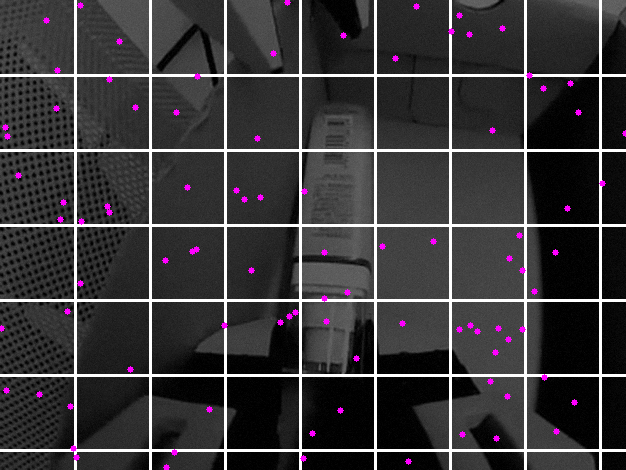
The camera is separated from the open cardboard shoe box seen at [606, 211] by 10.5 centimetres.
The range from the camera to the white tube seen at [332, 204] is 12.6 centimetres.
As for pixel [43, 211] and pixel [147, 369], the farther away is pixel [43, 211].
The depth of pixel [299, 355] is 11.4 centimetres.
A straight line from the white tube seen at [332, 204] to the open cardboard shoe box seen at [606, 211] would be 12.4 centimetres long.
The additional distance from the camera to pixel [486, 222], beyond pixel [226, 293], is 3.5 centimetres.
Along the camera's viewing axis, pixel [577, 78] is 11.2 centimetres out.
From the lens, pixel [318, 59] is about 14.6 centimetres away.
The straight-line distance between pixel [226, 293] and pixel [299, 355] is 3.4 centimetres.
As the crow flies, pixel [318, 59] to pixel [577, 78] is 13.5 centimetres.
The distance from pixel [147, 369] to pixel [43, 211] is 11.9 centimetres.
